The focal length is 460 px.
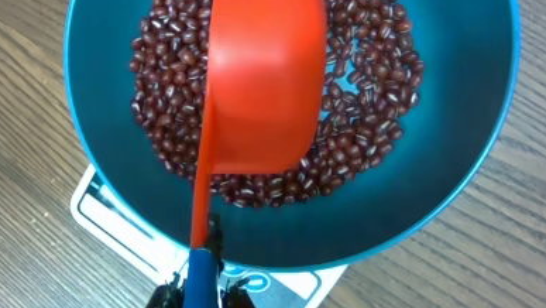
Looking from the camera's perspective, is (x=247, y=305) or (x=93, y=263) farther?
(x=93, y=263)

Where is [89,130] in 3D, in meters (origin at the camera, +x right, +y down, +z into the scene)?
(-0.075, -0.009, 0.179)

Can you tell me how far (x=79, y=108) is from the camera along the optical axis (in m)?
0.178

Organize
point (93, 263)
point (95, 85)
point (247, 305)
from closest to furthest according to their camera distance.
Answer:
point (247, 305), point (95, 85), point (93, 263)

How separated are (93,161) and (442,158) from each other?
0.448 feet

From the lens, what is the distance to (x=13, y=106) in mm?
286

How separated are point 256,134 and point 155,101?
0.348 feet

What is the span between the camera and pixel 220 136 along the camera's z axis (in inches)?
4.66

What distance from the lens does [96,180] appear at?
0.864 feet

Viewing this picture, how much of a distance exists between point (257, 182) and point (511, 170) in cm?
14.2

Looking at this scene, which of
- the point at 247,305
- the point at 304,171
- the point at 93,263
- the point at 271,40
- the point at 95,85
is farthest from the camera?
the point at 93,263

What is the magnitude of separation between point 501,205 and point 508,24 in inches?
5.16

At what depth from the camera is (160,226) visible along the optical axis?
0.176 m

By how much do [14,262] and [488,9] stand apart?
0.301m

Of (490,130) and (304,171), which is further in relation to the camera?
(304,171)

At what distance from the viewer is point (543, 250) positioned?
10.30 inches

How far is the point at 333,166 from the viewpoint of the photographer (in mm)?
219

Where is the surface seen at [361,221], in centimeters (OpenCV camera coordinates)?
(3.5, 2.7, 19.2)

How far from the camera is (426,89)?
0.214 metres

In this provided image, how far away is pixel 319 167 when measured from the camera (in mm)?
219

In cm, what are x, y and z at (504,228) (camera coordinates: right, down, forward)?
(12.3, 4.0, 26.3)

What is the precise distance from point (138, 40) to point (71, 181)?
12.1 centimetres
